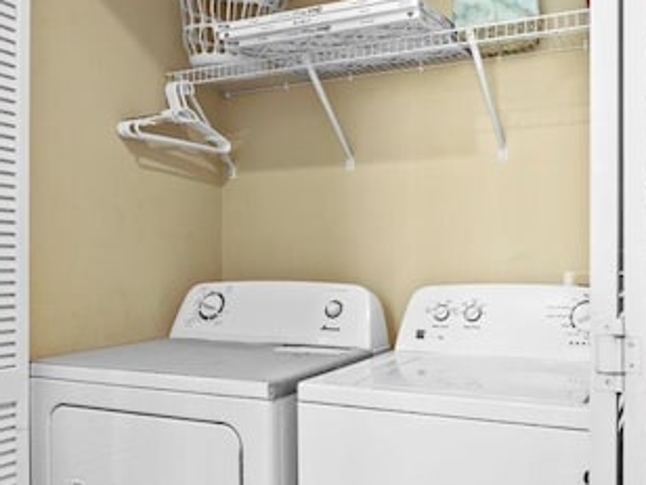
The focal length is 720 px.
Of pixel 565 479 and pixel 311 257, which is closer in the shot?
pixel 565 479

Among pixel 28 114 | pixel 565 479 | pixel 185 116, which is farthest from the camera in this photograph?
pixel 185 116

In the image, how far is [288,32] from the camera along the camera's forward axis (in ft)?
6.51

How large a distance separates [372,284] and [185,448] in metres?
0.94

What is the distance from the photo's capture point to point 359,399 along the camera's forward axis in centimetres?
149

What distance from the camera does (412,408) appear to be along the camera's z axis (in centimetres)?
143

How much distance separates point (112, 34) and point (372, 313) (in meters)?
1.18

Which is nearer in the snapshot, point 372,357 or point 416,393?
point 416,393

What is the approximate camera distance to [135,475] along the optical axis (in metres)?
1.73

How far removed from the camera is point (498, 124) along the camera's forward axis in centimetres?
216

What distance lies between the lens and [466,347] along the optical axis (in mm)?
1965

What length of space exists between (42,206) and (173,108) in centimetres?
54

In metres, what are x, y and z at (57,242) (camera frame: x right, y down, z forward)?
(-0.75, 0.00, 2.10)

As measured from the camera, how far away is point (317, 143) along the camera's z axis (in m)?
2.53

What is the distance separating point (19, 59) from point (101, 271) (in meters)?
0.67

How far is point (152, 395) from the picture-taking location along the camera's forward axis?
5.67ft

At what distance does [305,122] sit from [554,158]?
0.89 meters

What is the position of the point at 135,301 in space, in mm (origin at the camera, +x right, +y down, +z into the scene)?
(-601, 193, 2356)

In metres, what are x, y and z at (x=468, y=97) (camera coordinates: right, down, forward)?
(0.46, -0.45, 2.26)

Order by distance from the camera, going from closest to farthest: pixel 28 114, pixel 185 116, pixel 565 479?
1. pixel 565 479
2. pixel 28 114
3. pixel 185 116

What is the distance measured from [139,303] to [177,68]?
0.83 m

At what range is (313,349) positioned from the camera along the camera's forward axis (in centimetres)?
212
